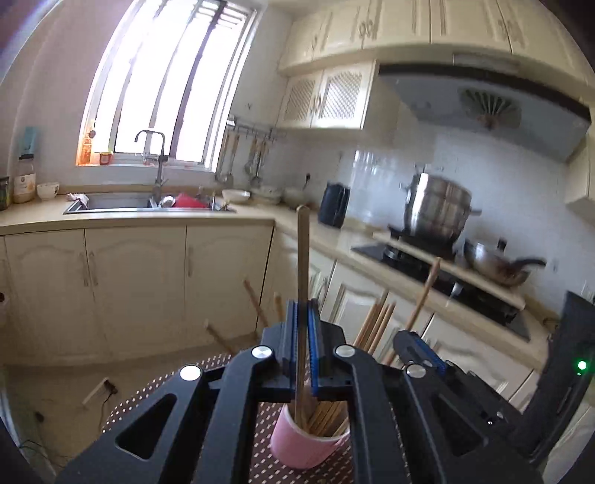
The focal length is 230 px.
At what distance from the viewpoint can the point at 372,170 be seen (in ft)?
4.39

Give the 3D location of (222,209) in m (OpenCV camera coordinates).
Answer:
(-0.367, -0.183, 1.034)

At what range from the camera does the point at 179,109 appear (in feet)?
3.63

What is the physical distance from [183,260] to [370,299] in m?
0.75

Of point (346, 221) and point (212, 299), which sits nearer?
point (212, 299)

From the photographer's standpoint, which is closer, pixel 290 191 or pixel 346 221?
pixel 346 221

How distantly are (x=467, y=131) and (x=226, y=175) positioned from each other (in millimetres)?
1499

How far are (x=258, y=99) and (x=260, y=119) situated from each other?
0.15m

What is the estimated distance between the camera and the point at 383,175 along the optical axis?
1.28 m

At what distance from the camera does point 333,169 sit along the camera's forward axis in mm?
1561

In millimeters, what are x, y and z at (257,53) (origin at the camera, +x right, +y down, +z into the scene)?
(-294, -1376, 1156)

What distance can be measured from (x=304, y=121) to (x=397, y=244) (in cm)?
98.6

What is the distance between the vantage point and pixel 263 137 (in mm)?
1477

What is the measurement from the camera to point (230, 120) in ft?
4.19

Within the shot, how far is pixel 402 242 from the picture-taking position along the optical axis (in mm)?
806

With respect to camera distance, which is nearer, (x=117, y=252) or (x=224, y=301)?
(x=117, y=252)

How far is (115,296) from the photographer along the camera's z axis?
69.4 cm

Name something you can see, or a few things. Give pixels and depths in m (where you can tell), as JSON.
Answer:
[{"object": "sink", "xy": [123, 203], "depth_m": 0.980}, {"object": "pink cup", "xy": [305, 451]}]
